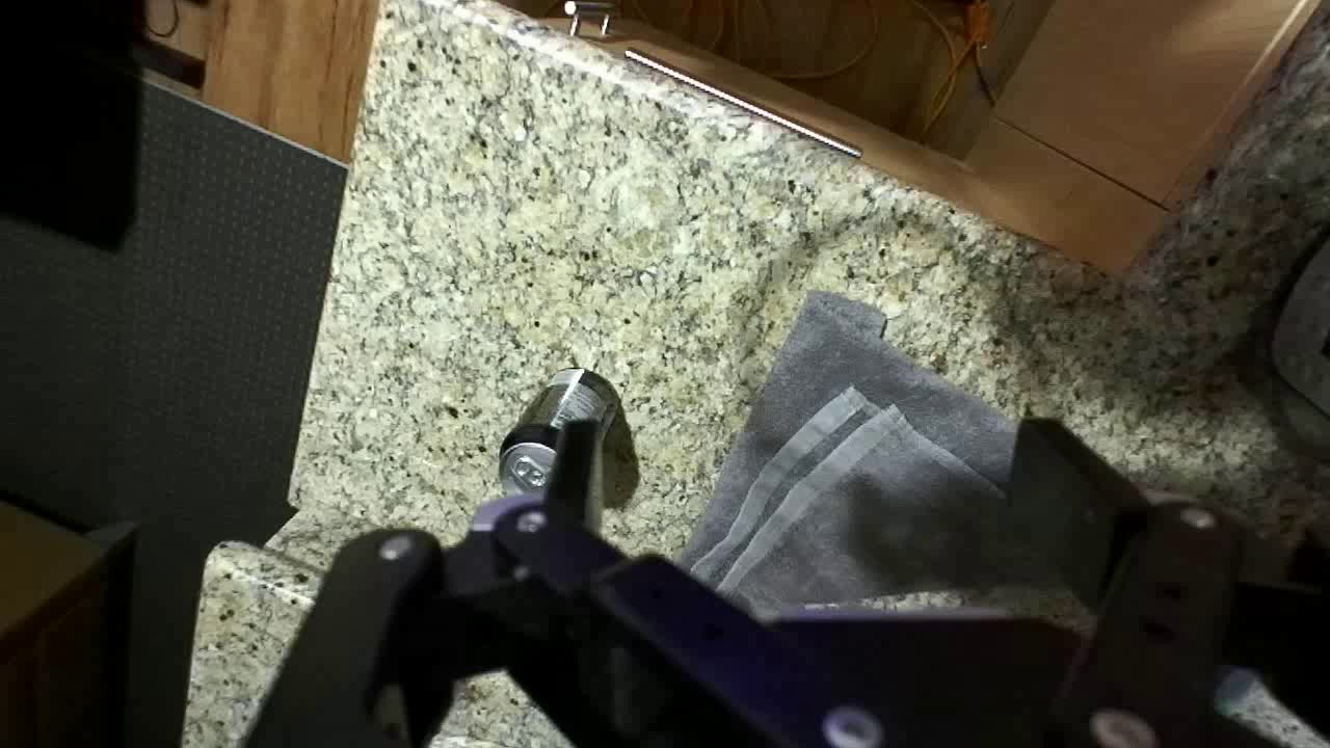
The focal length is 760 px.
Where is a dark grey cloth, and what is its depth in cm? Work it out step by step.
Pixel: (866, 469)
Endpoints: (747, 424), (1043, 573)
Apparent size = √((1043 − 747)² + (573 − 424)²) = 331 px
True size ≈ 27.3 cm
Distance from the camera = focal length × true size / apparent size = 760 × 27.3 / 331 = 62.7 cm
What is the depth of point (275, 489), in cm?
186.6
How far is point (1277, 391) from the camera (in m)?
0.54
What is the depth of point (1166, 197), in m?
0.60
